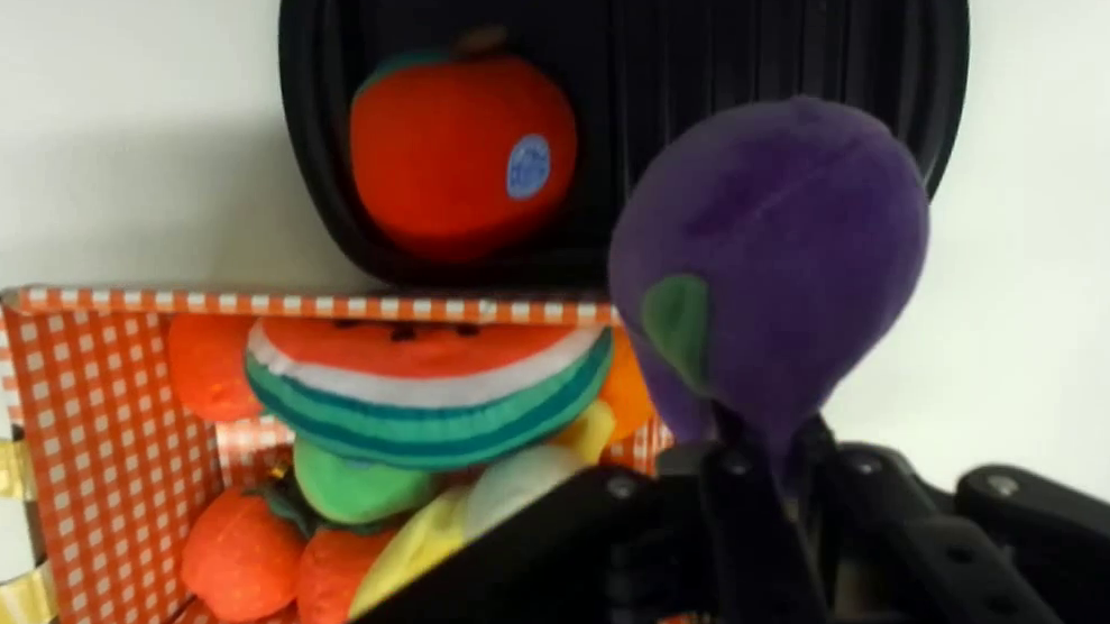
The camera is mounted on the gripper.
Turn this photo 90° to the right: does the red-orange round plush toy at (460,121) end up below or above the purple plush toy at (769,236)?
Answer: above
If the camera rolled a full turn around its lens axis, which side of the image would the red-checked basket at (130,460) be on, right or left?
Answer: left
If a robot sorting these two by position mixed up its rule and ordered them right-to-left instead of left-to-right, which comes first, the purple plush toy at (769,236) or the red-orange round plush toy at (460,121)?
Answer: the purple plush toy
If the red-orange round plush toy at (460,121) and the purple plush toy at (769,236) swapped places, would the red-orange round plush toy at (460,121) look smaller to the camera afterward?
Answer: no
